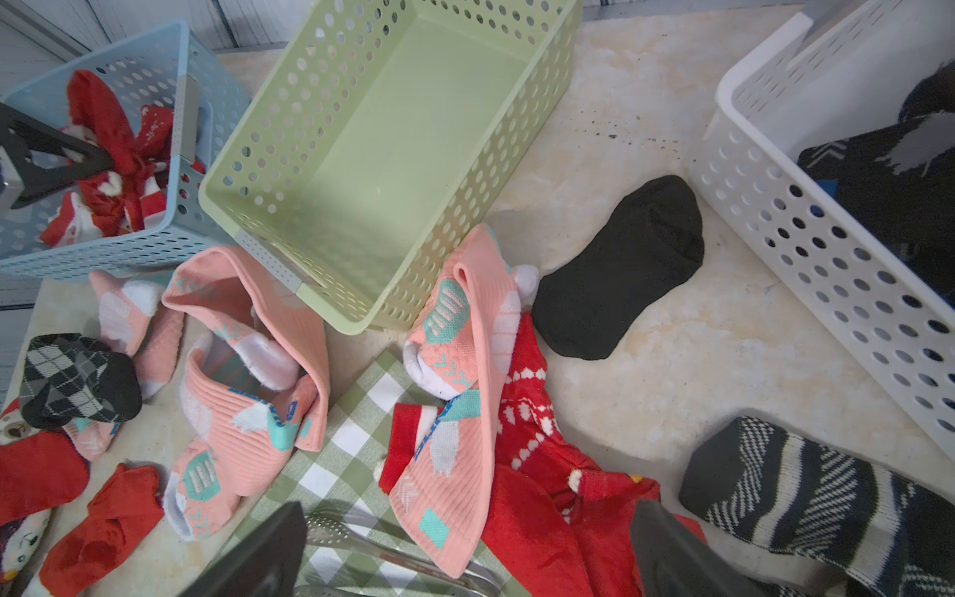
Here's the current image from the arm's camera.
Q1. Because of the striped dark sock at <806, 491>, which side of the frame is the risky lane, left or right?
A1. right

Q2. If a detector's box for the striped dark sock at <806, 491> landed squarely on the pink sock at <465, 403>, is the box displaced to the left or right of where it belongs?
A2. left

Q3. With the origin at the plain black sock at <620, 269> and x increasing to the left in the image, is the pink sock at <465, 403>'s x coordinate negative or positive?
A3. positive

